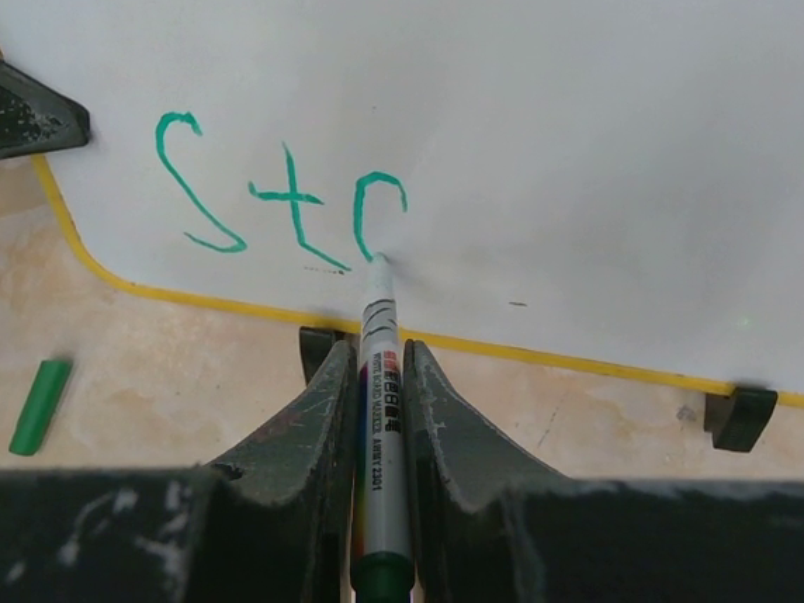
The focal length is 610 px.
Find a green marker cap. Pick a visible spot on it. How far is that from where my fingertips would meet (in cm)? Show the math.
Where the fingertips would meet: pixel (386, 353), depth: about 14.9 cm
Green marker cap: pixel (48, 385), depth: about 26.5 cm
Forward = object depth - fingertip depth = 26.5 - 14.9 = 11.6 cm
Right of the fingertips: about -15.2 cm
Down from the fingertips: about 3.1 cm
Straight-line distance = sqrt(forward^2 + right^2 + down^2) = sqrt(11.6^2 + (-15.2)^2 + 3.1^2) = 19.4 cm
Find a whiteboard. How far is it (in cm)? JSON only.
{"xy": [668, 114], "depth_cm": 15.4}
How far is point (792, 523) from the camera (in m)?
0.03
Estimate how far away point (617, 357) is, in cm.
21.7
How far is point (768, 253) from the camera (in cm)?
17.5
